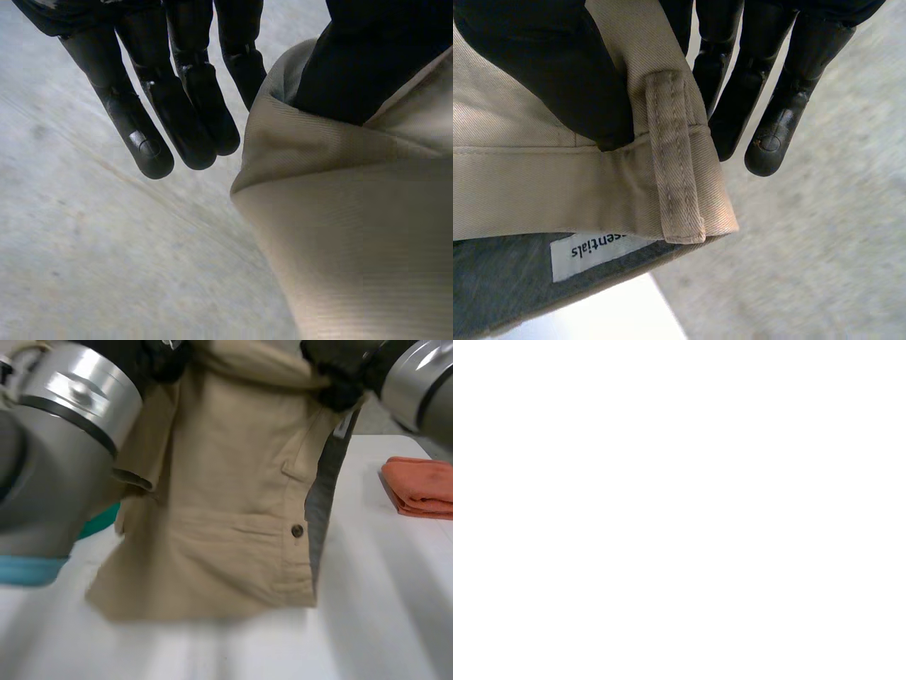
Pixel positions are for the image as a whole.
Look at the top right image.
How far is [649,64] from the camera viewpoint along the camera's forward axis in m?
0.10

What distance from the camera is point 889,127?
0.63 m

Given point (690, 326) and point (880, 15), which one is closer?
point (880, 15)

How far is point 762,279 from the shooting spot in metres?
0.71

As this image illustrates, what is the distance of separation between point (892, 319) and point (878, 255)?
148 millimetres

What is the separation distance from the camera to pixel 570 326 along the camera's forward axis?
497 millimetres

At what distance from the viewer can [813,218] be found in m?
0.68

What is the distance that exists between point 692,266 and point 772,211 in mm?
259

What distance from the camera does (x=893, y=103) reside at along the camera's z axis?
62.3 centimetres

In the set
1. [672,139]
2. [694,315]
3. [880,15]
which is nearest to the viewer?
[672,139]

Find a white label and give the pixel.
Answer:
(594, 249)

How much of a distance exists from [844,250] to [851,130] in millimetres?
287

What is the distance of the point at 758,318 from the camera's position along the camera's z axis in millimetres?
717

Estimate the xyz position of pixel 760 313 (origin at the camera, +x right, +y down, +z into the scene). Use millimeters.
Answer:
(214, 376, 715)

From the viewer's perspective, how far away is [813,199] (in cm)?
68.2

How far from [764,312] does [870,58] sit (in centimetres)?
65.7

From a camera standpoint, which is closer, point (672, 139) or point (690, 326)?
point (672, 139)

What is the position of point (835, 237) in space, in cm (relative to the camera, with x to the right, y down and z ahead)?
(38.1, 16.9, 66.9)
